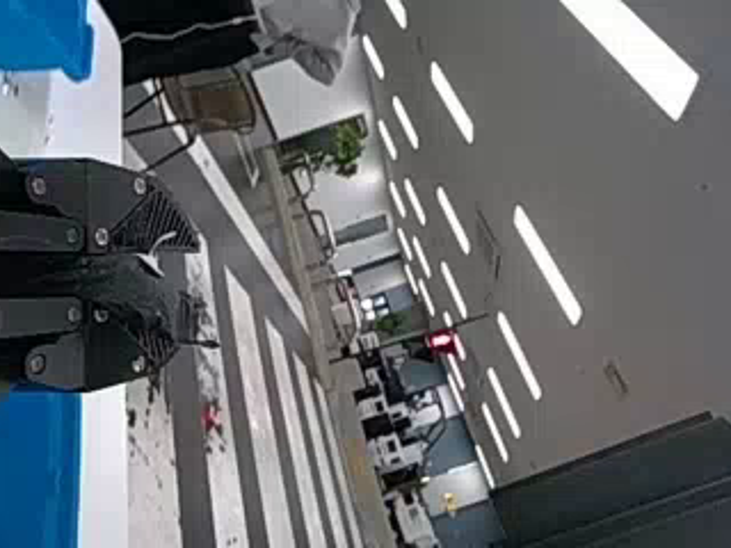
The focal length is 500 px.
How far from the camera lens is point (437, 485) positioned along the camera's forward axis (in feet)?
29.63

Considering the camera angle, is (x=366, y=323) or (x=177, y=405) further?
(x=366, y=323)

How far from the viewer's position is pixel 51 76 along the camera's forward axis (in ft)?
1.85

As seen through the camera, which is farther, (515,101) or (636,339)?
(515,101)

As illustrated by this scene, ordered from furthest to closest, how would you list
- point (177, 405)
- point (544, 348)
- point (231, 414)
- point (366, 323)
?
point (366, 323) > point (544, 348) > point (231, 414) > point (177, 405)

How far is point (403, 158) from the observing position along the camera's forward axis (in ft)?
23.98

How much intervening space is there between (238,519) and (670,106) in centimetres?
294.9

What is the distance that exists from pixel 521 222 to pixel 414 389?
468.4 centimetres

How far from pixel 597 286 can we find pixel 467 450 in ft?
19.35

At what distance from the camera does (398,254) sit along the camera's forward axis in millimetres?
7821

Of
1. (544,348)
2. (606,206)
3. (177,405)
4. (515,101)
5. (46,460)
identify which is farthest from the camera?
(544,348)

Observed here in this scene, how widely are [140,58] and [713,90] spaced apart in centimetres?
243.4

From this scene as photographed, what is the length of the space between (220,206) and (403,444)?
5.98 m

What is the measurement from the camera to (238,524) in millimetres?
2493

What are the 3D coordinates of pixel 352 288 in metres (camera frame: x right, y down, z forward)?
(-0.199, 0.228, 7.698)

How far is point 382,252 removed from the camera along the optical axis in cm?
781.5

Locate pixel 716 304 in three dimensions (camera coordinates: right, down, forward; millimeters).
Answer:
(1850, 163, 2639)

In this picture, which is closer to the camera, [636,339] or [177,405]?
[177,405]

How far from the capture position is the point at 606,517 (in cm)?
130.1

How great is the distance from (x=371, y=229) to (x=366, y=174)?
86.1 cm

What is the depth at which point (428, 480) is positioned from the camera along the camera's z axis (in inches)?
351.88

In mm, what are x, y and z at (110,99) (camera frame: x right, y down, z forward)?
(-380, -261, 726)

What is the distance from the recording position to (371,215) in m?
7.83
